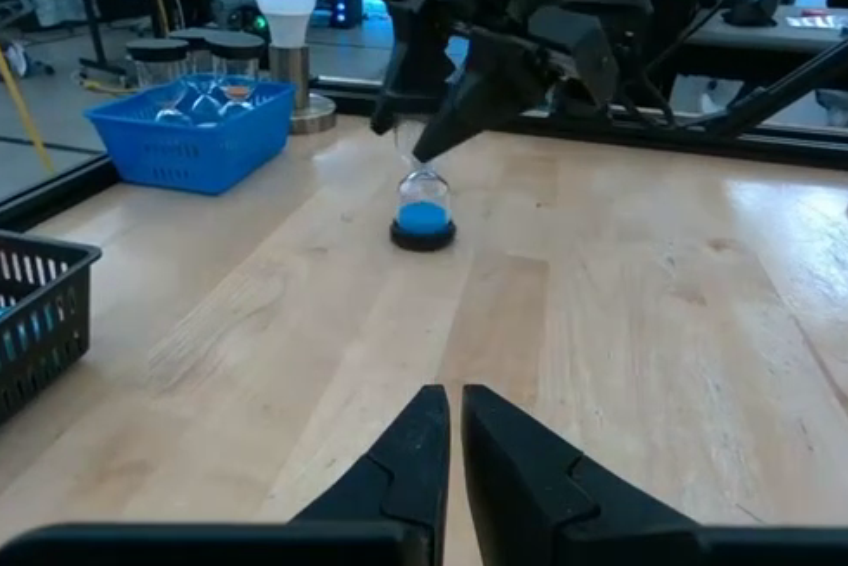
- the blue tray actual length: 15.8 cm
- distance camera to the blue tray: 41.0 cm
